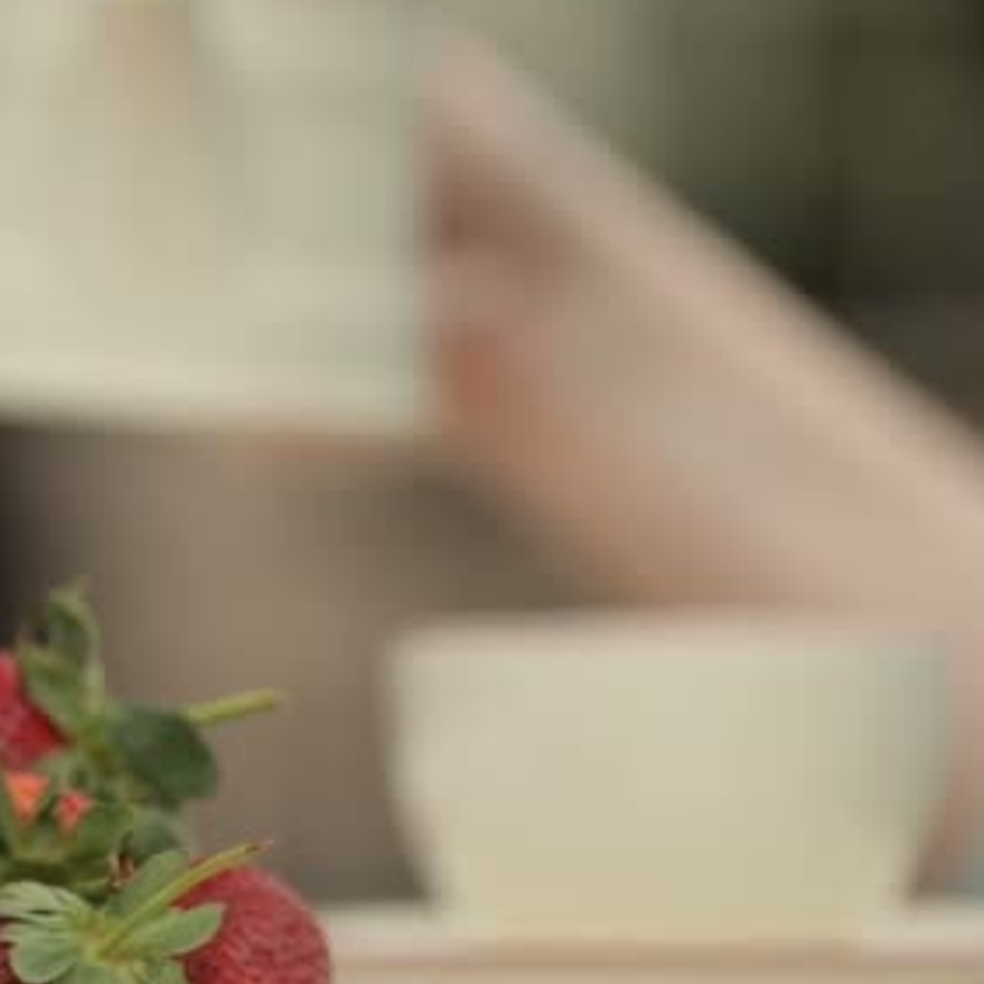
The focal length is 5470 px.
Input: The white teacup at x=667, y=775 and pixel x=169, y=334: which of them is farther from the lens?
Output: pixel x=169, y=334
Input: The white saucer at x=719, y=975 and pixel x=218, y=12: which of them is farther from the lens?
Output: pixel x=218, y=12
Input: Pixel x=751, y=705 and the strawberry at x=89, y=723: which of them is farther from the lens?
Output: pixel x=751, y=705
Input: Measure the white saucer at x=719, y=975 to the white teacup at x=667, y=775, straight line. A rough figure will do.
Output: 6 cm
Input: In the actual world, the strawberry at x=89, y=723 is how far from pixel x=218, y=12? A rough figure will do.
Output: 46 cm
Input: What distance separates pixel x=36, y=75 from the camera? A rough figure will do.
Output: 134 cm
Input: Based on this photo, what's the distance between pixel x=169, y=334 and pixel x=36, y=75? A rough figure will do.
Output: 7 cm
